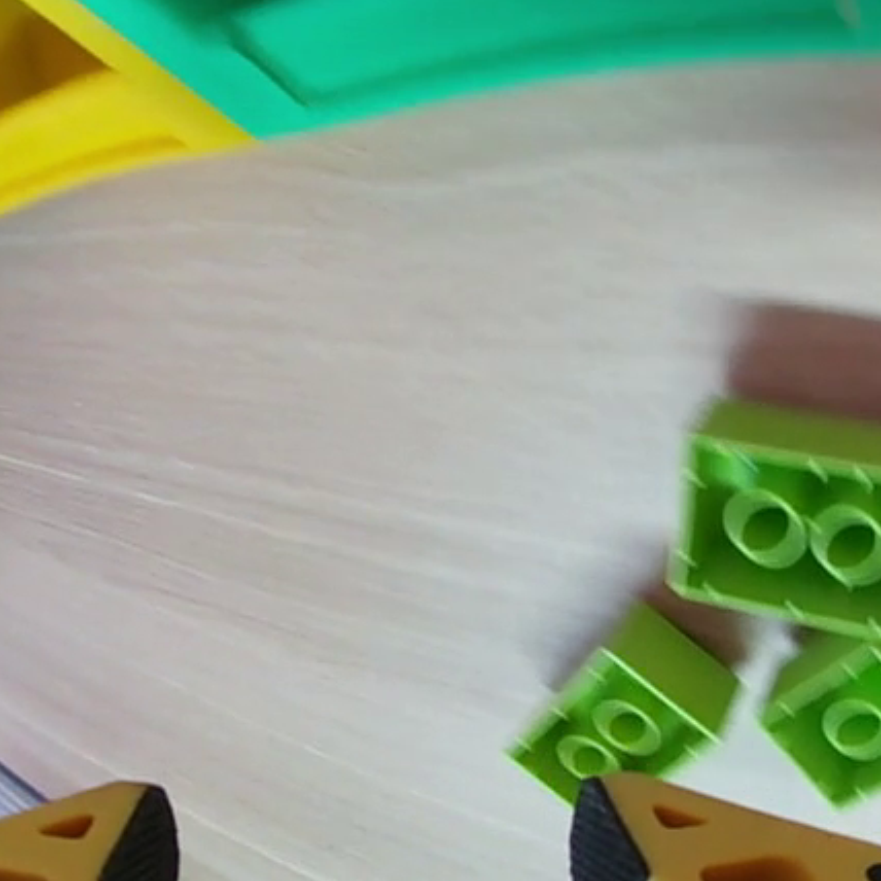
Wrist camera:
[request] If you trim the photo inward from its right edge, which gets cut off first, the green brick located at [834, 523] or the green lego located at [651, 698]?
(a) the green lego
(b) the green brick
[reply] b
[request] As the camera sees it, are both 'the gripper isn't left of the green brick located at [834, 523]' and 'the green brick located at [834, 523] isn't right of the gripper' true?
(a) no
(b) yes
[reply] a
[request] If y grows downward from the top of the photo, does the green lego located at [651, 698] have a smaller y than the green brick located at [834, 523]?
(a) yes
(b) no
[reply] b
